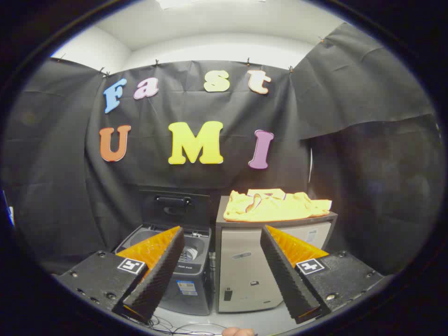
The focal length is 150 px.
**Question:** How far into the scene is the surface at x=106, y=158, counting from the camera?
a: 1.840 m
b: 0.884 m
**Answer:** b

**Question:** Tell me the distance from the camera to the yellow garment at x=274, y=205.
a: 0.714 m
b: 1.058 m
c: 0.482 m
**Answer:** c

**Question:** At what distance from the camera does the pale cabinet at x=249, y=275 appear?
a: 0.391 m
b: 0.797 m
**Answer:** a

